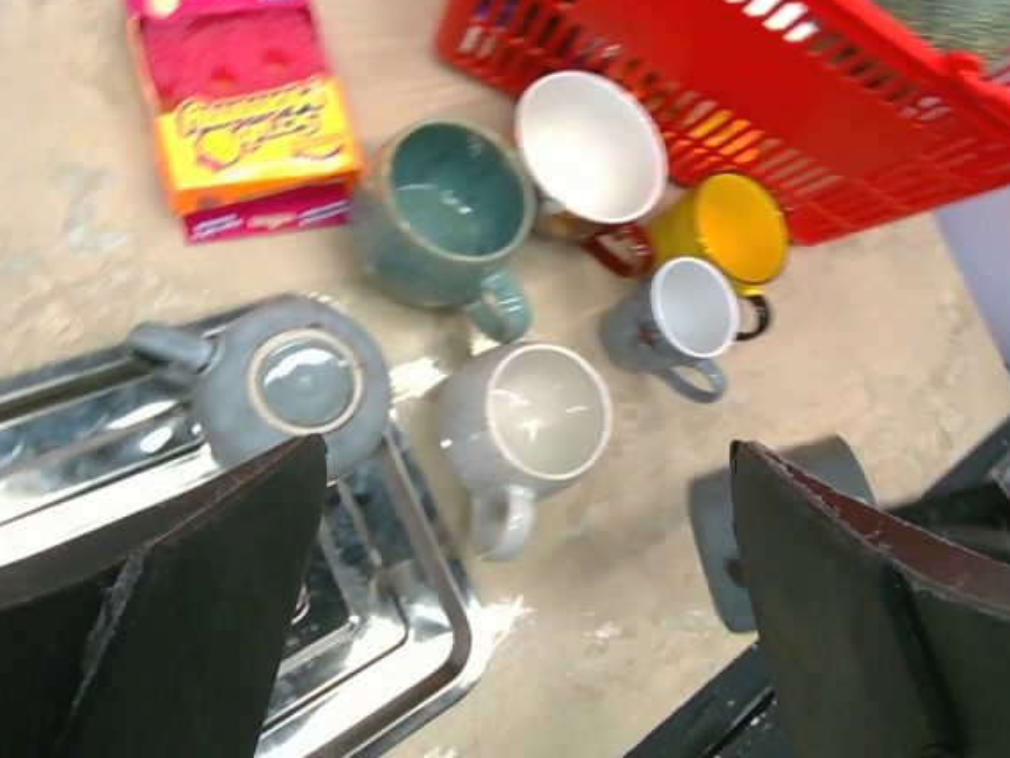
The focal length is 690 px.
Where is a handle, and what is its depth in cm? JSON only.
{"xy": [503, 510], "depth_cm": 39.5}
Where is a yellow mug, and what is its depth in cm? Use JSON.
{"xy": [726, 224], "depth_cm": 53.5}
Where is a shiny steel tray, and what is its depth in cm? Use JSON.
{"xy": [93, 439], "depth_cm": 35.6}
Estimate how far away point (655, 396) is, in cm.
53.0
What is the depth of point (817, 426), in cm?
60.1
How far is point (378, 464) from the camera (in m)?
0.421
